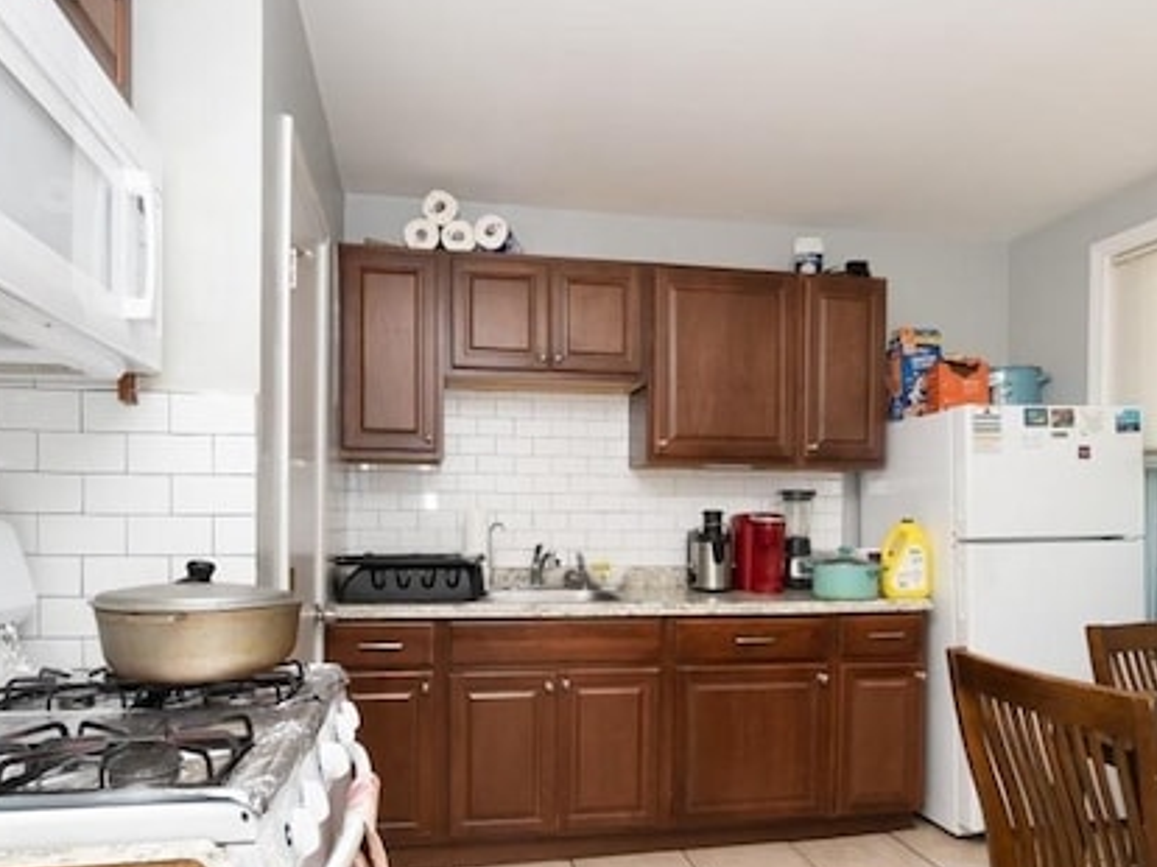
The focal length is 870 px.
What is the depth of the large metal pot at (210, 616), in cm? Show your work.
Edge pixels: (97, 634), (302, 608)
Actual span ~ 32.0 cm
Span in the image = sqrt((302 - 97)**2 + (634 - 608)**2) = 207 px
Depth = focal length * actual span / span in the image = 870 * 32.0 / 207 = 134.5 cm
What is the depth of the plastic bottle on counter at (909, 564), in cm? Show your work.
Edge pixels: (906, 517), (906, 601)
Actual span ~ 30.6 cm
Span in the image = 601 - 517 = 84 px
Depth = focal length * actual span / span in the image = 870 * 30.6 / 84 = 316.9 cm
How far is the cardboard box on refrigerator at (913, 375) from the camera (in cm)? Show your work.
Edge pixels: (914, 326), (914, 413)
Actual span ~ 34.8 cm
Span in the image = 413 - 326 = 87 px
Depth = focal length * actual span / span in the image = 870 * 34.8 / 87 = 348.0 cm
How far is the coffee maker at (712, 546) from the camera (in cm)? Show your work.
Edge pixels: (709, 509), (709, 593)
Actual span ~ 33.5 cm
Span in the image = 593 - 509 = 84 px
Depth = focal length * actual span / span in the image = 870 * 33.5 / 84 = 347.0 cm
